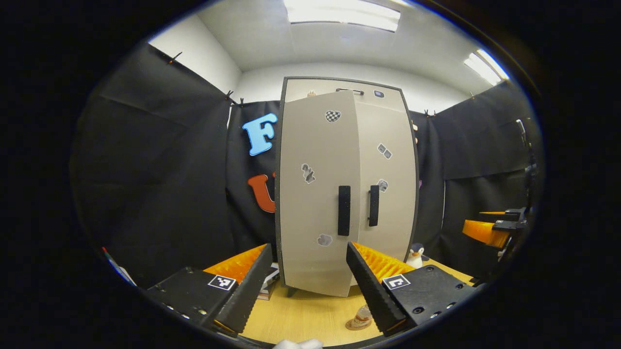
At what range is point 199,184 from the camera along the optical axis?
2.291ft

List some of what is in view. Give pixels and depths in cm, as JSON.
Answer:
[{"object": "cabinet", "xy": [347, 194], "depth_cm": 36.8}]

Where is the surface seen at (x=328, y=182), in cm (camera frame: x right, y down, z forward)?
(3.8, 1.5, 39.7)

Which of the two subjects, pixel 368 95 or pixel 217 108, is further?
pixel 217 108

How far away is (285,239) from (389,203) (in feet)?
1.130

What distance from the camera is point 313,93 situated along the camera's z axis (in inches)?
19.24

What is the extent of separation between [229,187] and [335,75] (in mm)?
1571

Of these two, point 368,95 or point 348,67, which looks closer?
point 368,95

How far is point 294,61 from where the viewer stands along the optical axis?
1.300m

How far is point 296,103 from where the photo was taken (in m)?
0.456

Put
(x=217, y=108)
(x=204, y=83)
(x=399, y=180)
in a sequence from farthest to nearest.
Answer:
(x=217, y=108)
(x=204, y=83)
(x=399, y=180)

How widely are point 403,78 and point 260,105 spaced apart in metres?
1.705

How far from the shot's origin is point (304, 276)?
419 millimetres

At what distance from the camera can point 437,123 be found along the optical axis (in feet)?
3.209

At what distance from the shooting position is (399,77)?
4.252 feet

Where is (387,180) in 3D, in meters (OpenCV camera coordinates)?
(0.226, 0.009, 0.442)

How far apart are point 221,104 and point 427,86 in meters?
2.338

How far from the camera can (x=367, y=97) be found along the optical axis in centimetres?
49.7
